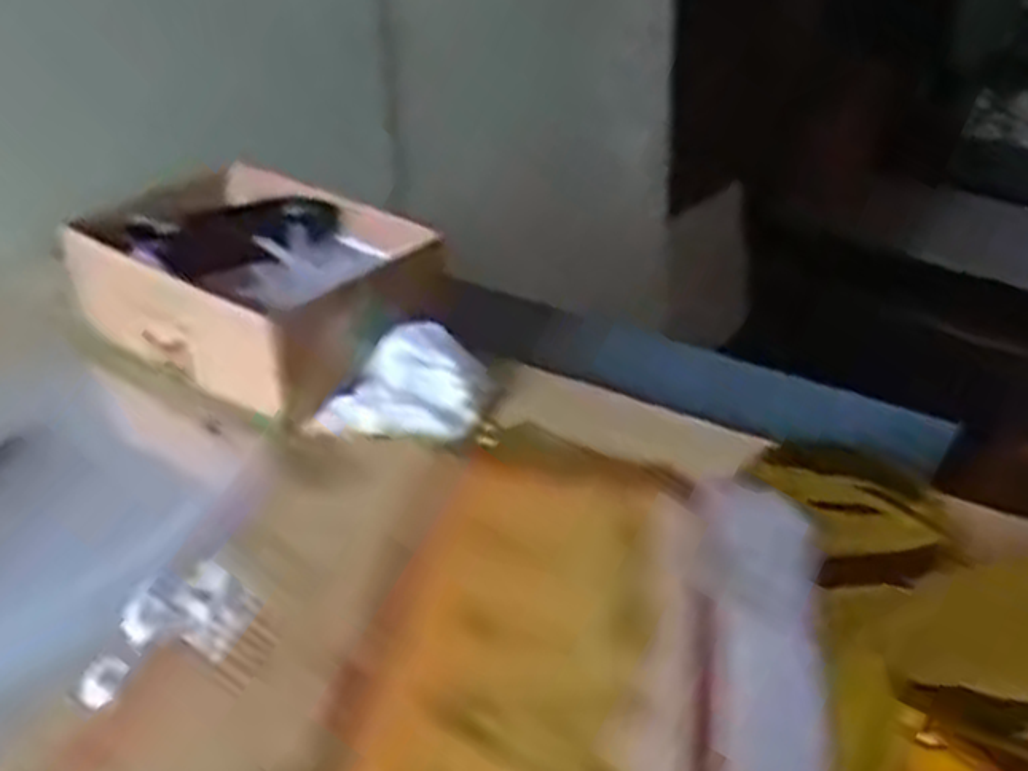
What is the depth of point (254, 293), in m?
0.642
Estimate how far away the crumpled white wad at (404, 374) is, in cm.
62.1
